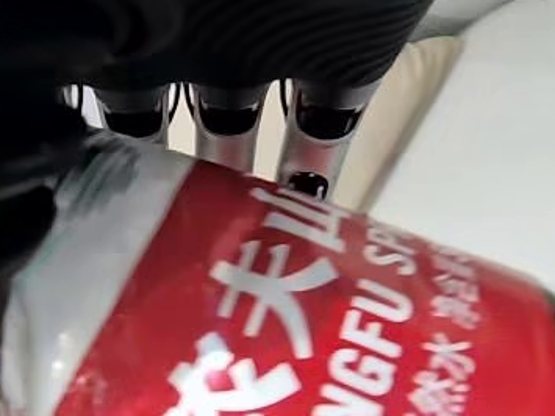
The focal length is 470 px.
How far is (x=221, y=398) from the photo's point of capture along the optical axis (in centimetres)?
7.0

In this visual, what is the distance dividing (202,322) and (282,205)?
0.029 metres

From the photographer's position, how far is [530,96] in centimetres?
45.4

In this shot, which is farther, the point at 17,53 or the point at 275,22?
the point at 275,22

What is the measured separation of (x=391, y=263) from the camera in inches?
3.57

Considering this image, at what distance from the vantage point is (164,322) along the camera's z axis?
7.5 centimetres

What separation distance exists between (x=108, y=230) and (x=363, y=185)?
23.36 inches

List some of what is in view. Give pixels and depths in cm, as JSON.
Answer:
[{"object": "label", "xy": [327, 401], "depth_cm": 7.2}]

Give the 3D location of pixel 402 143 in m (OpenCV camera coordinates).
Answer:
(0.145, -0.076, 0.611)

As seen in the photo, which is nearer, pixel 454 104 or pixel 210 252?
pixel 210 252

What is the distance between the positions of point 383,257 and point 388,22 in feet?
0.130

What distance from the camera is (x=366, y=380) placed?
74 millimetres

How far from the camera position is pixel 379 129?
62.5cm

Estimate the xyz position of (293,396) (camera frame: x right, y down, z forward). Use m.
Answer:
(0.002, 0.029, 0.072)

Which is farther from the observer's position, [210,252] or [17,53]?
[210,252]

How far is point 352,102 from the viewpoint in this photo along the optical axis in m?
0.116

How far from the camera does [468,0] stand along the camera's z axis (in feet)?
1.839

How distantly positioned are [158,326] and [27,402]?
0.082ft
